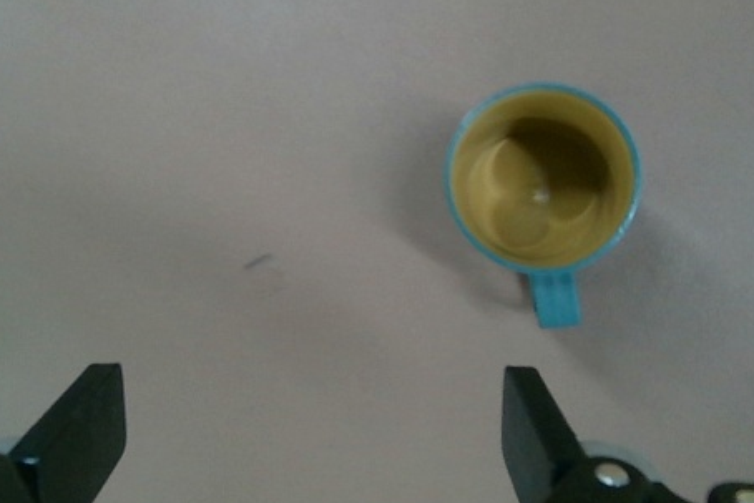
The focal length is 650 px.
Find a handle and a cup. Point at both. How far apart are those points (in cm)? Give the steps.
Handle: at (553, 289), depth ≈ 28.1 cm
Cup: at (542, 165), depth ≈ 36.9 cm
Offset in the image plane ≈ 5.8 cm
Depth offset = 36.9 - 28.1 = 8.8 cm
Straight-line distance = sqrt(offset in the image plane^2 + depth offset^2) = sqrt(5.8^2 + 8.8^2) = 10.5 cm
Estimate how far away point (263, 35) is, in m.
0.43
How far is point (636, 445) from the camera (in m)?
0.34
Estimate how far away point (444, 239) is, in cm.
37.9
